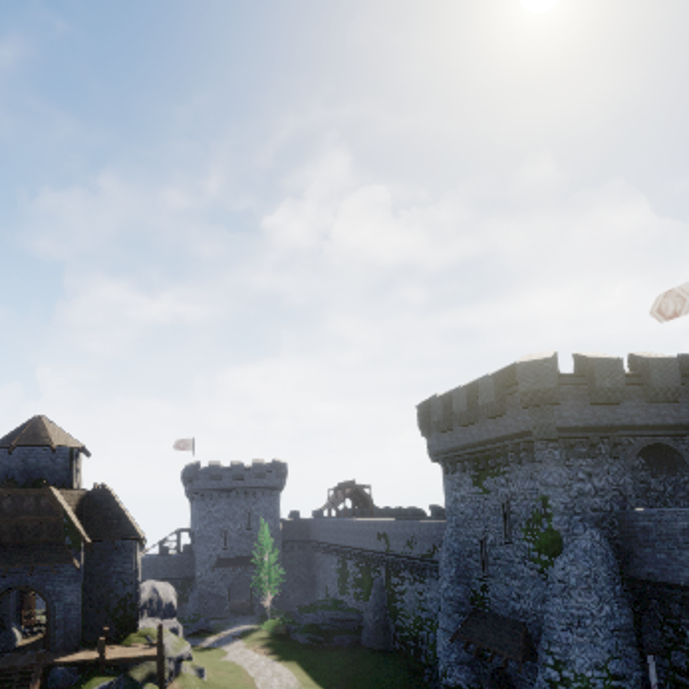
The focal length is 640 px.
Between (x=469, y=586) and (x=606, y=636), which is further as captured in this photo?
(x=469, y=586)

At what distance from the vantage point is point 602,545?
2479 cm

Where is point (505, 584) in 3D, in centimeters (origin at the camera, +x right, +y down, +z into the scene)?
(708, 1094, 2806)

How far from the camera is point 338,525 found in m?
62.1

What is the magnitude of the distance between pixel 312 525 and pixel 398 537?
27117 millimetres

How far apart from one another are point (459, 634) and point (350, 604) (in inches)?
1269

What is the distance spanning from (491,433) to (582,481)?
446 cm

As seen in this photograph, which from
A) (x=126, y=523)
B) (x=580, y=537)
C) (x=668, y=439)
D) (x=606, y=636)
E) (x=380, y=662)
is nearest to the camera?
(x=606, y=636)

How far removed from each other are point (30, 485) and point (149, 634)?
11.6 meters

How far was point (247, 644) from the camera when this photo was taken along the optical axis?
52.0 metres

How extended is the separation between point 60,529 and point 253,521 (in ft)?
127

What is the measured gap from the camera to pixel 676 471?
91.5ft

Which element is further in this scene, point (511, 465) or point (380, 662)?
point (380, 662)

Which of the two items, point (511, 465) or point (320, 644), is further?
point (320, 644)

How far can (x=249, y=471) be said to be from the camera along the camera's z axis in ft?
234

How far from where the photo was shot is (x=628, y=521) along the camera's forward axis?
2522cm

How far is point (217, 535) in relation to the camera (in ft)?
226

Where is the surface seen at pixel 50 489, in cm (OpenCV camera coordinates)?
(-1675, 840, 3391)

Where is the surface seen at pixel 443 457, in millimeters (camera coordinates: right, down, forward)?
(5064, 6211, 33445)

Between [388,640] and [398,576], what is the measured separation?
19.3 feet

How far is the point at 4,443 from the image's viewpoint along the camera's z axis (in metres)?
37.4

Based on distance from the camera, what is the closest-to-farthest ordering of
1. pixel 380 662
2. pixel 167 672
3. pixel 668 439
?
pixel 668 439 → pixel 167 672 → pixel 380 662

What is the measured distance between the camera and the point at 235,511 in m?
70.3
